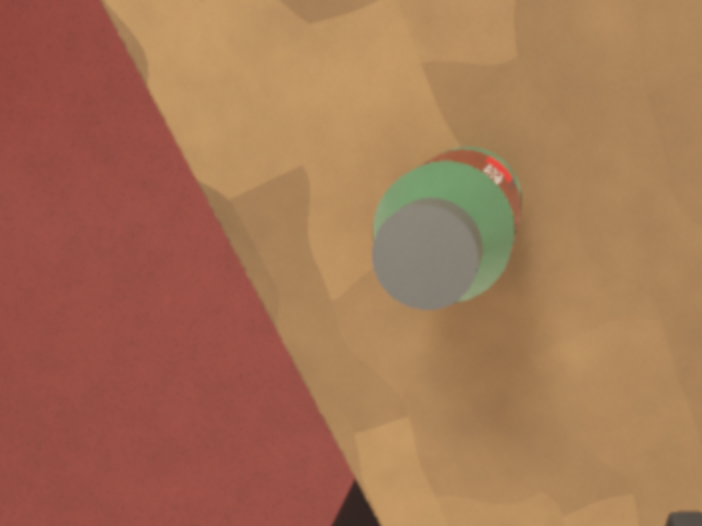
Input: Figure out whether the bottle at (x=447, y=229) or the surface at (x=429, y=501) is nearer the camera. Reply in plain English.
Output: When the surface at (x=429, y=501) and the bottle at (x=447, y=229) are compared by distance to the camera, the closer is the bottle at (x=447, y=229).
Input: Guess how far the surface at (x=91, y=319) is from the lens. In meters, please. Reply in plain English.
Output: The surface at (x=91, y=319) appears at a camera distance of 1.400 m.
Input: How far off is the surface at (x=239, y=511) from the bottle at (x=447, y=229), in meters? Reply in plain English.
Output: Taking depth into account, the bottle at (x=447, y=229) and the surface at (x=239, y=511) are 1.365 m apart.
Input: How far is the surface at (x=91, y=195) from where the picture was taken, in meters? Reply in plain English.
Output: From the viewpoint of this photo, the surface at (x=91, y=195) is 1.331 m away.
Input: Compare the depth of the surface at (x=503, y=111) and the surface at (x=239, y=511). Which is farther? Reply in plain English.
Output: For the surface at (x=503, y=111) versus the surface at (x=239, y=511), the deeper object is the surface at (x=239, y=511).
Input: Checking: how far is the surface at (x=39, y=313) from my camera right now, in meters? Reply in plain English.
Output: The distance between the lens and the surface at (x=39, y=313) is 1.431 m.
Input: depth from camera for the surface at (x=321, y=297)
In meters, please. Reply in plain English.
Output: The estimated depth of the surface at (x=321, y=297) from the camera is 0.310 m.
